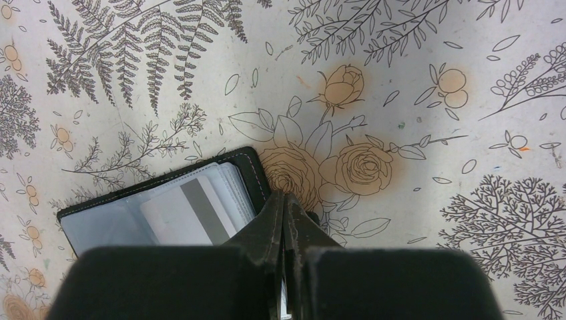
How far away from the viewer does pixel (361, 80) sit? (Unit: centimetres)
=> 12.9 cm.
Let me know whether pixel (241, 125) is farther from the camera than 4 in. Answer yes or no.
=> Yes.
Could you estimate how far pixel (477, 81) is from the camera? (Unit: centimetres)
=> 11.6 cm.
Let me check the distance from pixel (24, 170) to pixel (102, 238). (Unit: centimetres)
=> 8.5 cm.
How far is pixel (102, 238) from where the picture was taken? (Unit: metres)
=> 0.188 m.
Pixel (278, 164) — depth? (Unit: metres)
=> 0.150 m.
